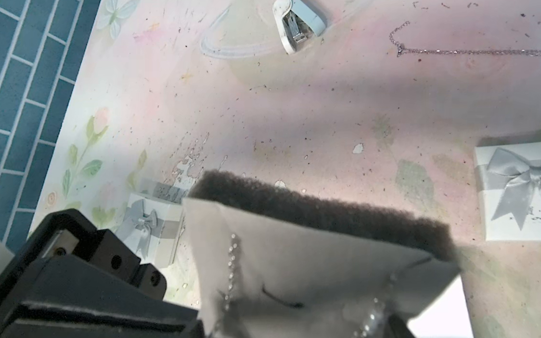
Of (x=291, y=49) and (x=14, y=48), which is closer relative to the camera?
(x=291, y=49)

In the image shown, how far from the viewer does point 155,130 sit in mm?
501

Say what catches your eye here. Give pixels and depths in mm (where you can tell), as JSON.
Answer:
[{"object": "necklace", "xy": [232, 260]}, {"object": "white stapler", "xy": [298, 22], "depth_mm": 388}, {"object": "loose silver chain", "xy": [519, 51]}]

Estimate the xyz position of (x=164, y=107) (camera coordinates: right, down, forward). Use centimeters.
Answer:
(-16.0, -8.9, 50.1)

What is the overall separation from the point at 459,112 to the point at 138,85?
0.472 metres

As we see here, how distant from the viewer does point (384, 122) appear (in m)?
0.335

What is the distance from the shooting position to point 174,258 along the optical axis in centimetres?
43.7

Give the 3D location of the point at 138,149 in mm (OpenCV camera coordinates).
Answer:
(-202, -30, 512)

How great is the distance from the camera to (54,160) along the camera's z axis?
24.33 inches

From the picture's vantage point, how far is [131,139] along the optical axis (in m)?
0.524

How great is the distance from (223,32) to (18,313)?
1.409 feet

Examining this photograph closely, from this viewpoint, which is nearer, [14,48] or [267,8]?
[267,8]

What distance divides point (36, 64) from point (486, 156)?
0.737 metres

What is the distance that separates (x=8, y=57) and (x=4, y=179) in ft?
0.661

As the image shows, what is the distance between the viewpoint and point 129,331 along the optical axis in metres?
0.116

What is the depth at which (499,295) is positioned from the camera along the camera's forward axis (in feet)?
0.877

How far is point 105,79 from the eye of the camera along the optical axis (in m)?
0.590

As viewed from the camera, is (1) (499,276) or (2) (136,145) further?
(2) (136,145)
